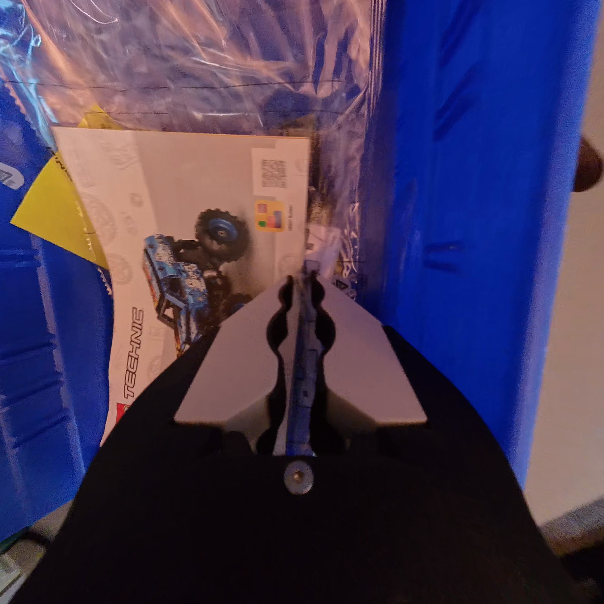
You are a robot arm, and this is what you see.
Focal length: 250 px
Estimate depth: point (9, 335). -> 5.8in
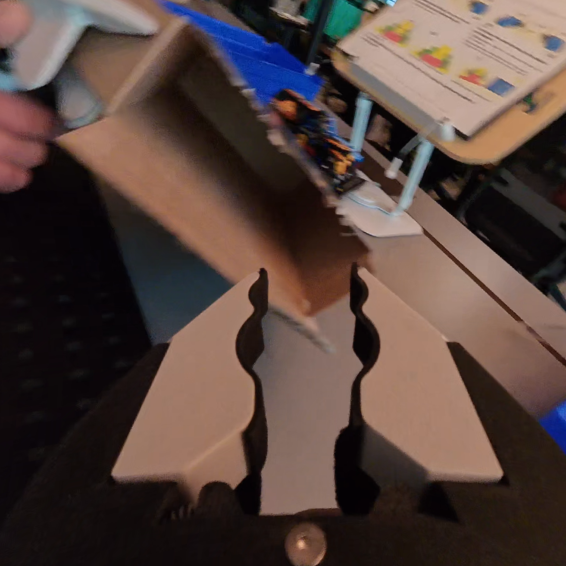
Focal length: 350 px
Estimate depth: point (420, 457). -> 2.4in
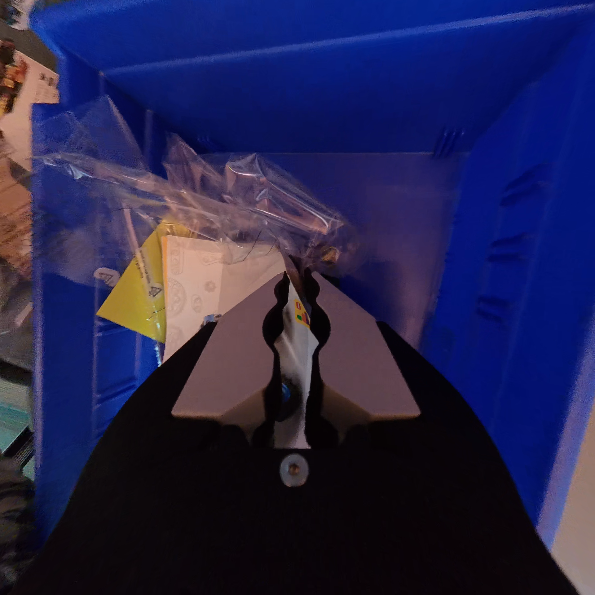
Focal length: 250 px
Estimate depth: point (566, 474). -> 2.5in
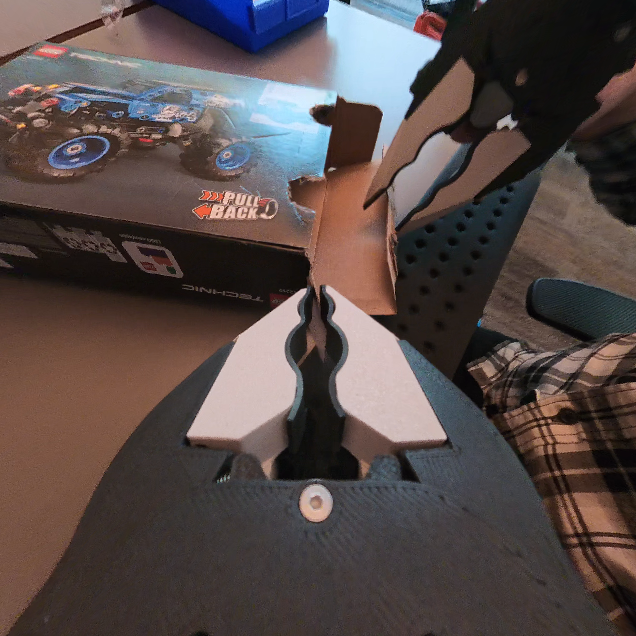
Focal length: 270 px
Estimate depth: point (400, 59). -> 16.1in
